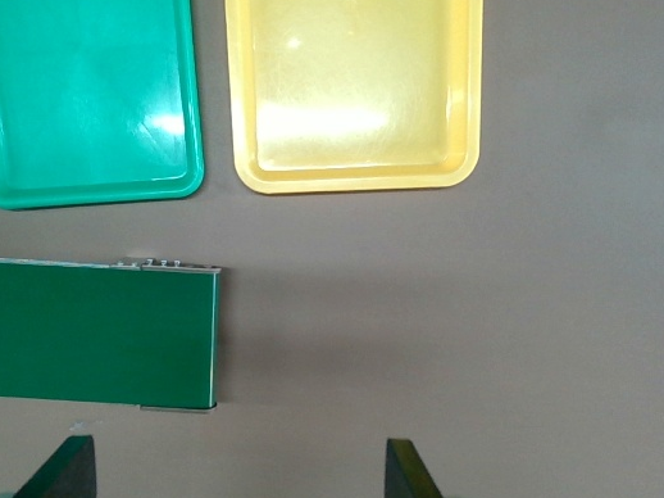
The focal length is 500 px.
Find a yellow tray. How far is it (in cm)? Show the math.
Position in the image: (355, 55)
Endpoints: (230, 77), (480, 77)
Span in pixels = 480 - 230 = 250 px
Real span ≈ 26.5 cm
Distance = focal length * real span / span in pixels = 500 * 26.5 / 250 = 53.0 cm
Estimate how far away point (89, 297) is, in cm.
52.1
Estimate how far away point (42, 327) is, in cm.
52.5
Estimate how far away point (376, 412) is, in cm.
60.9
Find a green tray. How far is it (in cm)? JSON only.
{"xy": [76, 49], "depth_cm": 54.3}
